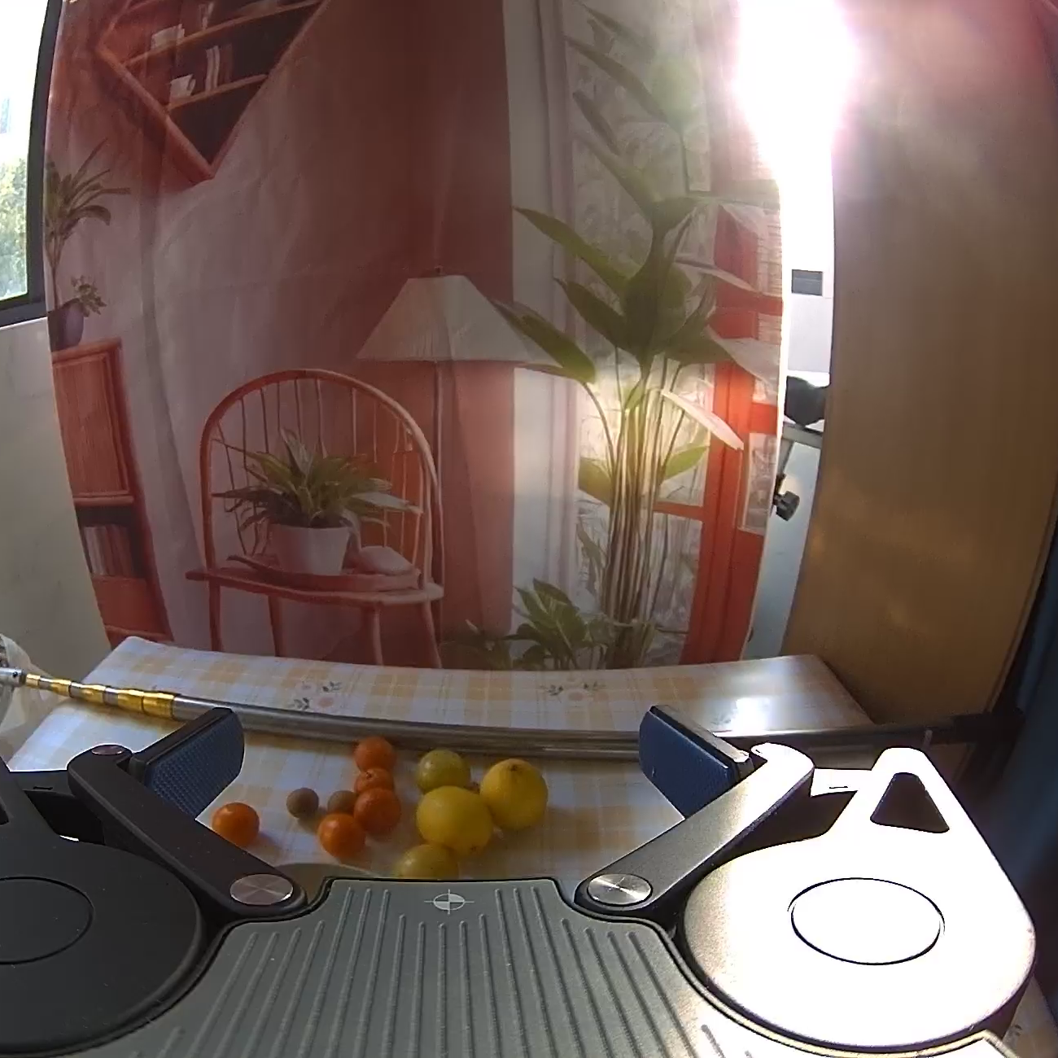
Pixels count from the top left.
Question: If the orange at pixel [340, 835] and the large lemon at pixel [512, 788] were packed in a box in reverse order from how the photo shows them, which side would the large lemon at pixel [512, 788] be on, left or right?
Answer: left

Question: Would taping a card over the right half of the image leave the orange at pixel [340, 835] mostly uncovered?
Answer: yes

